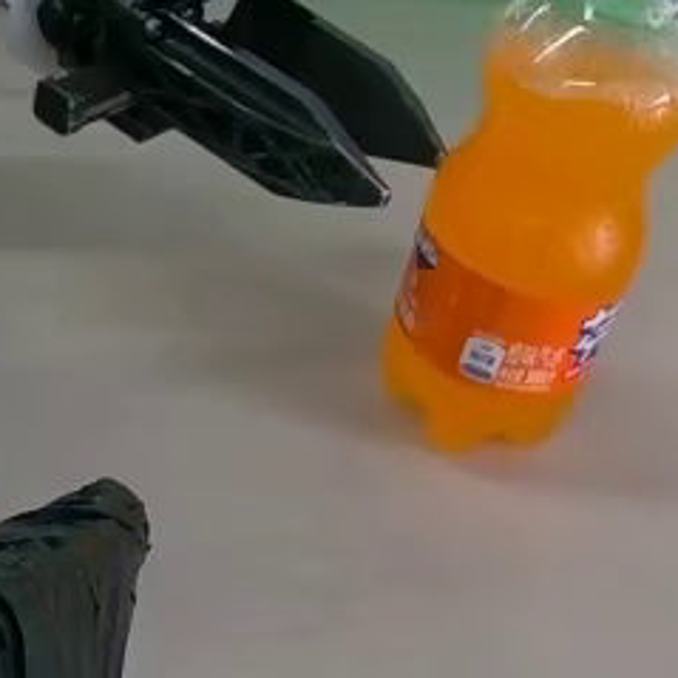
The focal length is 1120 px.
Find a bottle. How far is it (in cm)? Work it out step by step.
Pixel: (543, 199)
Opposite edges: (468, 131), (649, 204)
Span in pixels = sqrt((649 - 468)^2 + (204 - 131)^2) = 195 px
Actual span: about 4.9 cm
Distance = focal length * actual span / span in pixels = 1120 * 4.9 / 195 = 28.1 cm
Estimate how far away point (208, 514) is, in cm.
30.6
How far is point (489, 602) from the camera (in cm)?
29.8
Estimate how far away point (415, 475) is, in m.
0.324
